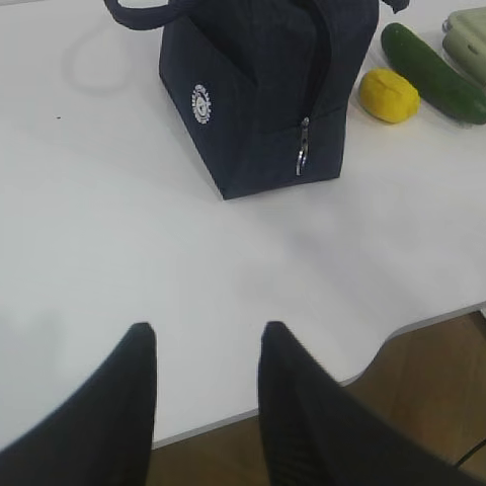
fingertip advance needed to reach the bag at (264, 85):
288 millimetres
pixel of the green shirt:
No green shirt visible
